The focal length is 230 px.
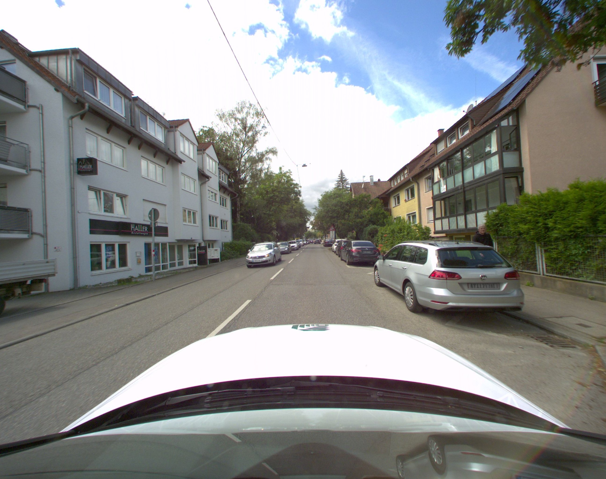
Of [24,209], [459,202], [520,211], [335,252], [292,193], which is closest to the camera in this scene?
[520,211]

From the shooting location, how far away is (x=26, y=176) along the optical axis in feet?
31.3

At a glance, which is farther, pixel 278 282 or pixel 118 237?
pixel 118 237

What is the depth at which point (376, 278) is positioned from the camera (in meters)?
7.47

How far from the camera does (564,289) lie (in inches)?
207

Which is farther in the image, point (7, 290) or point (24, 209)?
point (24, 209)

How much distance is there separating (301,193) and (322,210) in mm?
12977

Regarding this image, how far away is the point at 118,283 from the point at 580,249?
616 inches

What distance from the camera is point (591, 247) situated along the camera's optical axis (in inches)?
190

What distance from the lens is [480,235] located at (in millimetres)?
6856

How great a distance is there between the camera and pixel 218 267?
15050 mm

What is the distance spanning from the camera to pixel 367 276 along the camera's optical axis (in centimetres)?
916

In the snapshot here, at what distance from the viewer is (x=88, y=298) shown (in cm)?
719

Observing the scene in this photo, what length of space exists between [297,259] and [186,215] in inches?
367

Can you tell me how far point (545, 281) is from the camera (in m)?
5.70

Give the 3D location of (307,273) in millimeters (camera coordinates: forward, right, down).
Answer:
(10112, 21, 1544)

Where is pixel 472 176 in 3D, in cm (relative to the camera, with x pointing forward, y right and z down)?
(1326, 969, -354)

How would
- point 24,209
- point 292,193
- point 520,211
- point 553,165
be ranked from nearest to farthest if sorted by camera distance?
1. point 520,211
2. point 24,209
3. point 553,165
4. point 292,193

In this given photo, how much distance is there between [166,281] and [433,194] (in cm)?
1852

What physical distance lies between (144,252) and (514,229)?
17448mm

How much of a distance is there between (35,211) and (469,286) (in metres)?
15.4

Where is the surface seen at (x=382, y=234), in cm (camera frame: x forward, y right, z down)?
(2103, 702, -34)

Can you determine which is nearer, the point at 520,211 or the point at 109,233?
the point at 520,211
